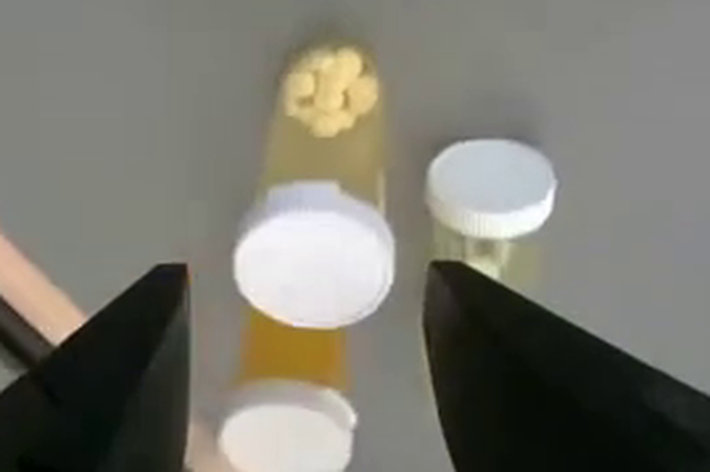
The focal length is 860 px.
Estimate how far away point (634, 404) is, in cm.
6.9
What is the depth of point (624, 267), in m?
0.202
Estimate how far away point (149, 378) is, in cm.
7.5
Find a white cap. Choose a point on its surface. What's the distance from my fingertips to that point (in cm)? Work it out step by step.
Where the fingertips would meet: at (326, 314), depth ≈ 10.9 cm
White cap: at (318, 251), depth ≈ 13.6 cm
Forward = object depth − fingertip depth = 13.6 − 10.9 = 2.7 cm
Right of the fingertips ≈ 0.1 cm
Down from the fingertips ≈ -0.5 cm
Total distance = √(forward² + right² + down²) = √(2.7² + 0.1² + (-0.5)²) = 2.7 cm
